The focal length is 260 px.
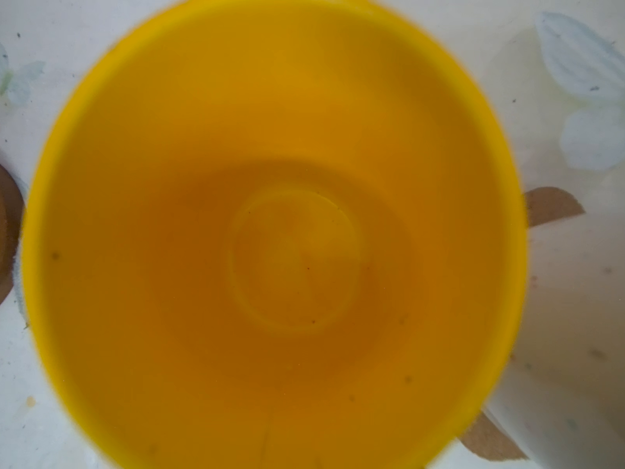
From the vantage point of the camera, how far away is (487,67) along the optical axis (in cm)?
15.9

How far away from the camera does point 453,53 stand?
160 millimetres

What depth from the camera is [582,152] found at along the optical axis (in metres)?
0.154

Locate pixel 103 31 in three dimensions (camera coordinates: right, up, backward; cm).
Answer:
(-13.3, 12.0, -16.2)

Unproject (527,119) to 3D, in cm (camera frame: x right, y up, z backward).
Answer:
(11.5, 5.8, -15.6)

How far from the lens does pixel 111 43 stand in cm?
16.1

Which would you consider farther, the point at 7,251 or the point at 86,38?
the point at 86,38

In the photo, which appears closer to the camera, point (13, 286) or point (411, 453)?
point (411, 453)

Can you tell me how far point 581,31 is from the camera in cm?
16.2

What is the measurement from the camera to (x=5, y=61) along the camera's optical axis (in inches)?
6.30

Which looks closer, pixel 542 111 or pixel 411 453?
pixel 411 453

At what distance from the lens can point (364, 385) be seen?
6.2cm

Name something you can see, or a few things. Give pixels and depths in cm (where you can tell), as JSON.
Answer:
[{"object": "paw-shaped coaster", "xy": [552, 203], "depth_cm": 14.7}, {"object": "white speckled mug", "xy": [593, 324]}]

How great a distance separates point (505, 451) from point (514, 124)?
158mm

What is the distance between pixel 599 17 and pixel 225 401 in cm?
25.0

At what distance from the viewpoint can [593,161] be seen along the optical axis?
0.153 metres

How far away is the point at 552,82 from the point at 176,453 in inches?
8.75

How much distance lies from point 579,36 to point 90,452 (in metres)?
0.346
